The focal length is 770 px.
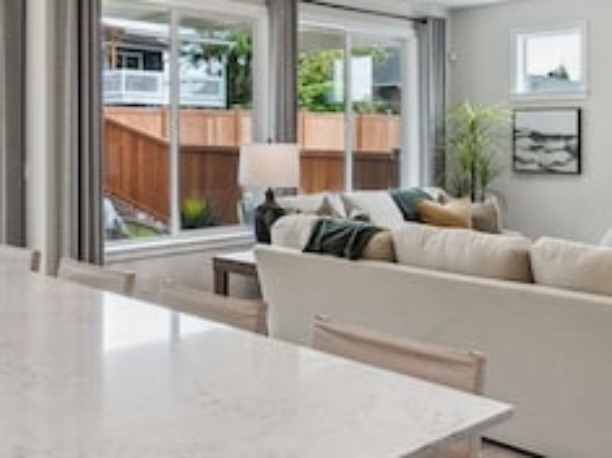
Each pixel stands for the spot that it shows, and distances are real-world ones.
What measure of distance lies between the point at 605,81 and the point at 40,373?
644 centimetres

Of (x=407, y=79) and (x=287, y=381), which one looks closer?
(x=287, y=381)

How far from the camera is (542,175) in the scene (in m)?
7.43

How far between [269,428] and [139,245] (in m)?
4.11

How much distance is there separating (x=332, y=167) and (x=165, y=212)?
1950 mm

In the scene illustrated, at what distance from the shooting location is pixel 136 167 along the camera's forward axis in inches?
212

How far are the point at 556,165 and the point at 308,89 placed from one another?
227cm

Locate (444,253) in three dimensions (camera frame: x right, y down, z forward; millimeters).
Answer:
(569, 86, 3590)

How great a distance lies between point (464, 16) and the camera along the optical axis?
7750 mm

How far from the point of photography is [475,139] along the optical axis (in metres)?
7.42

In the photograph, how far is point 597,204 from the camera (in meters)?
7.16

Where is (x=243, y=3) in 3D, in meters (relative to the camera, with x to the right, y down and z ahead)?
(-0.47, -1.70, 5.69)

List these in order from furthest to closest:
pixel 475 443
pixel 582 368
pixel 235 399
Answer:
1. pixel 582 368
2. pixel 475 443
3. pixel 235 399

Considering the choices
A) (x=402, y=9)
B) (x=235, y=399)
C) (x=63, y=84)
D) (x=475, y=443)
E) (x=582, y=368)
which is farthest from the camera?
(x=402, y=9)

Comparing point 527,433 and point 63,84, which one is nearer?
point 527,433

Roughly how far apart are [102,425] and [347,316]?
8.91 feet

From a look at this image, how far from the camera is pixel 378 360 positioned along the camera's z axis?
1.90 metres

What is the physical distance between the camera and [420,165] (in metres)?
7.61

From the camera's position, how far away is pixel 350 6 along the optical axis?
22.0 feet

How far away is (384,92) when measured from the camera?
7492 millimetres

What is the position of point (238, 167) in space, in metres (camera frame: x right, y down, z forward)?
(-0.52, -0.46, 5.72)

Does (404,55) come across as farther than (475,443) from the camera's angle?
Yes

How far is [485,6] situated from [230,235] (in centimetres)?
353
